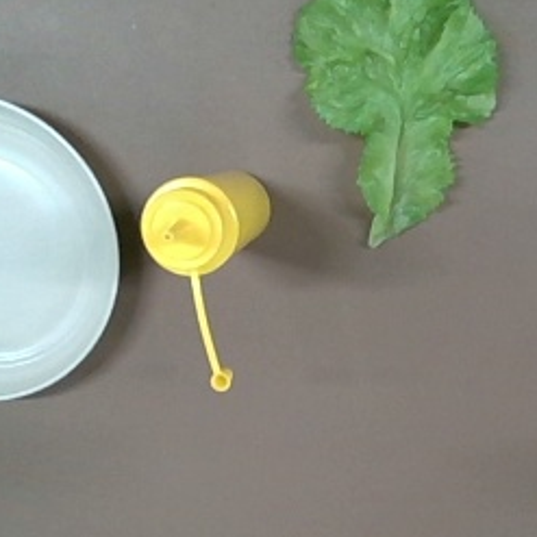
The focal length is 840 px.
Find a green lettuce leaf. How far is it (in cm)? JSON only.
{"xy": [392, 44], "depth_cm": 49.7}
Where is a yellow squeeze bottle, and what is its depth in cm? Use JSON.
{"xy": [198, 222], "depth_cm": 39.1}
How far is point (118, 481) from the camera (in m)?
0.588
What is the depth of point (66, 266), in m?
0.545
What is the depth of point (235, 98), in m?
0.522
